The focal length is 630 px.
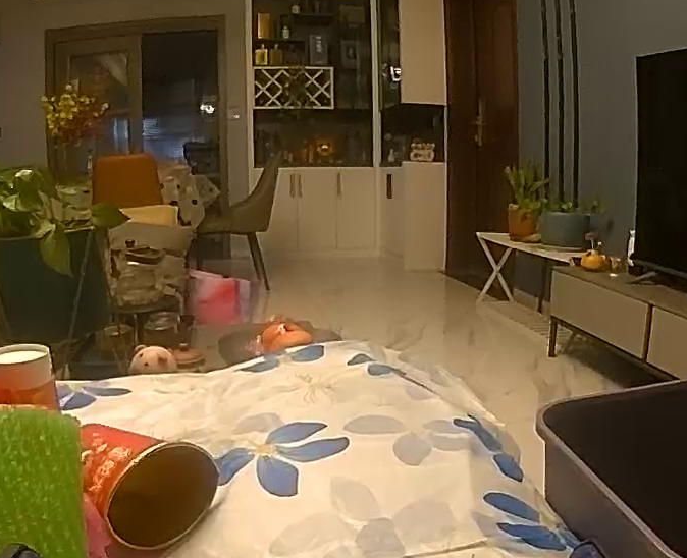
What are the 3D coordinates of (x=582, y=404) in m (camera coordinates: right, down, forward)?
(0.186, 0.092, 0.458)

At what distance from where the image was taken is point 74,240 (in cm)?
79.3

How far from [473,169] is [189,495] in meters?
4.302

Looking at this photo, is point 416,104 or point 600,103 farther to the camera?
point 416,104

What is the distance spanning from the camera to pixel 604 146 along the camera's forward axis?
2804mm

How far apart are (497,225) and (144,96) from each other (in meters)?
3.129

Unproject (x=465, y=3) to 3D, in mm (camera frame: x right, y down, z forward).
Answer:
(914, -2078, 4346)

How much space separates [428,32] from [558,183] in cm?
206.5

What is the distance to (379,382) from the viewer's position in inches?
21.80

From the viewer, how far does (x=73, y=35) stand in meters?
4.840

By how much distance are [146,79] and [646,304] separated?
4.466m

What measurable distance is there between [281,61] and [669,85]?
12.174 feet

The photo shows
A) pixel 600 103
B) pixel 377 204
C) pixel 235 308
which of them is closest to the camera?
pixel 235 308

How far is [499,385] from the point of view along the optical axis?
2.283 m

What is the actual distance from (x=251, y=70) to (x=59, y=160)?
1764 millimetres

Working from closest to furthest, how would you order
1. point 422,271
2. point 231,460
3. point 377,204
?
point 231,460 < point 422,271 < point 377,204

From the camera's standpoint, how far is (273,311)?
344.2cm

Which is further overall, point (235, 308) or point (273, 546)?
point (235, 308)

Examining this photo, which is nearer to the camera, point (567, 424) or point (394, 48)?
point (567, 424)

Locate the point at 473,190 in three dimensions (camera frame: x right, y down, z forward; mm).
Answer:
(931, -648, 4460)

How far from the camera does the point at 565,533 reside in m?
0.369

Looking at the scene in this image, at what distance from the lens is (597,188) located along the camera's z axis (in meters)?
2.889

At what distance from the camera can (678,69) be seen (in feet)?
6.536
